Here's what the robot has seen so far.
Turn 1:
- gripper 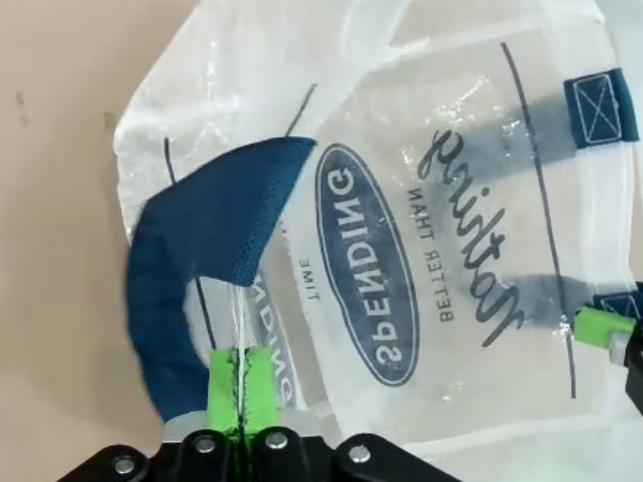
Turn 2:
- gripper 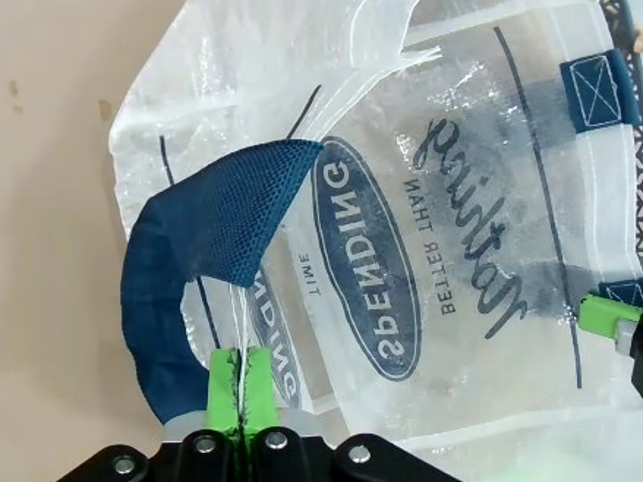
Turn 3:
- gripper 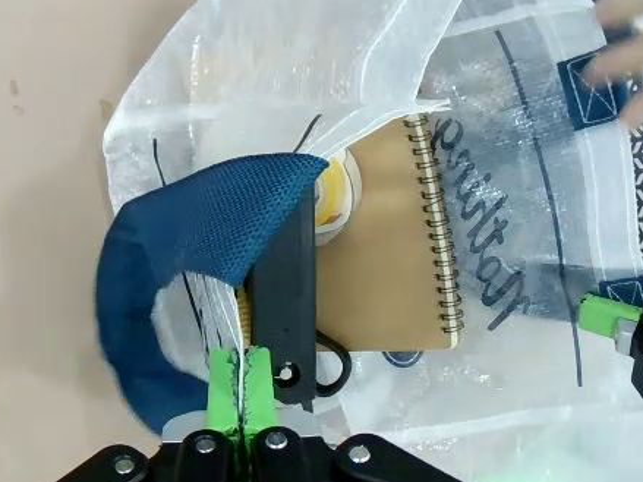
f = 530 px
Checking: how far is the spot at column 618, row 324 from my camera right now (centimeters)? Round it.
Maybe 20 centimetres.
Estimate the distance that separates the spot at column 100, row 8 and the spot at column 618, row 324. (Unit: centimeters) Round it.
35 centimetres or so.
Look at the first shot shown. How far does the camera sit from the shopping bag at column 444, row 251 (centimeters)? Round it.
The shopping bag at column 444, row 251 sits about 24 centimetres away.
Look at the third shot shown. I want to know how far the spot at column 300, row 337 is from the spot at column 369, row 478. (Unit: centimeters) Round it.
Close to 12 centimetres.
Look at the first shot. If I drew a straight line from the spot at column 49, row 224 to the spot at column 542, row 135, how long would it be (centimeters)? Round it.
About 27 centimetres apart.
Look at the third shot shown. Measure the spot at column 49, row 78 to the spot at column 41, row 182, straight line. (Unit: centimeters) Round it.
approx 7 centimetres
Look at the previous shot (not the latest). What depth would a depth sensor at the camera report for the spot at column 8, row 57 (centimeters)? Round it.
The depth is 27 centimetres.
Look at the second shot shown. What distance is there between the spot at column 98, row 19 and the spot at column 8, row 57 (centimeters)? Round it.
Estimated: 7 centimetres.
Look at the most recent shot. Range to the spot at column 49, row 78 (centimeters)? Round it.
Estimated at 29 centimetres.
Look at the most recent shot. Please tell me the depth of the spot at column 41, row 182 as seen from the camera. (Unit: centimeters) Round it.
That's 28 centimetres.
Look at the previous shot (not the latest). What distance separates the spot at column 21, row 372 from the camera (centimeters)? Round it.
About 27 centimetres.
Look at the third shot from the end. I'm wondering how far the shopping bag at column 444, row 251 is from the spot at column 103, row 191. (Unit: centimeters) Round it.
Around 21 centimetres.
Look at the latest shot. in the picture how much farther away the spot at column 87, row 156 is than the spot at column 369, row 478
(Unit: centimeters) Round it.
20 centimetres farther.
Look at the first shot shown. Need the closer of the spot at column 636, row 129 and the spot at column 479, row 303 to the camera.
That's the spot at column 636, row 129.
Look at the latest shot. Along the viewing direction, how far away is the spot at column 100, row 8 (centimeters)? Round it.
The depth is 31 centimetres.
